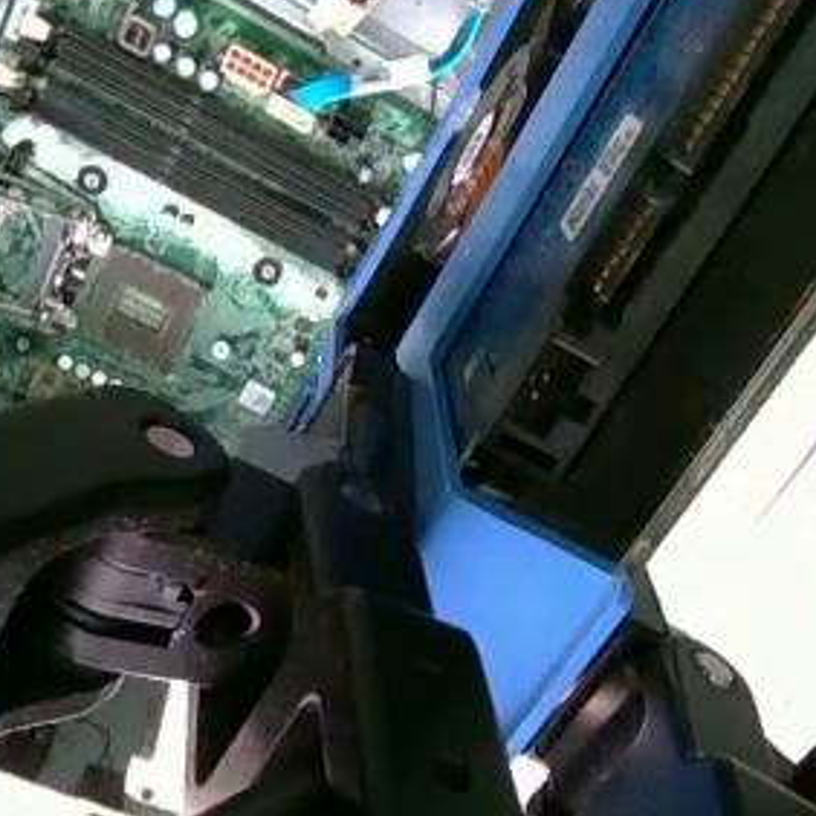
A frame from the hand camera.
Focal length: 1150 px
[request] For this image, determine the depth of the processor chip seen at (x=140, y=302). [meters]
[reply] 0.458 m
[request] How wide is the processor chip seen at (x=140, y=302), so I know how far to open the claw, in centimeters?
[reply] 4.2 cm
